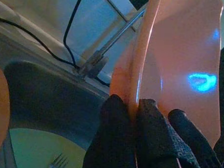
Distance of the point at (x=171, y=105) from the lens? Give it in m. around 0.209 m
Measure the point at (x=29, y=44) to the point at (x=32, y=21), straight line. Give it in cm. around 6.5 cm
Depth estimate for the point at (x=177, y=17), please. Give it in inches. around 6.6 in
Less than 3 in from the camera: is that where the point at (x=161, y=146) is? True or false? true
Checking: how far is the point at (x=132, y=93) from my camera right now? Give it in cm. around 8.9 cm
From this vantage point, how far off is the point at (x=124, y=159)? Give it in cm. around 5.9 cm
